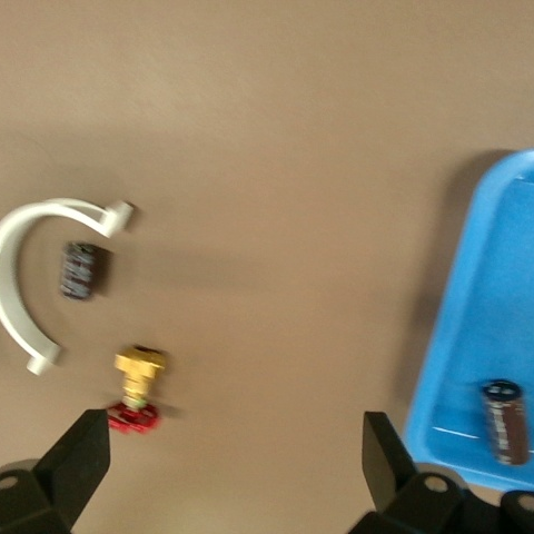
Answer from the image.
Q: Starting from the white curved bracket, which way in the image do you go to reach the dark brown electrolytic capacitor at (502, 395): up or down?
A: down
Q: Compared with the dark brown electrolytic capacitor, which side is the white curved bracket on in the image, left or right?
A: left
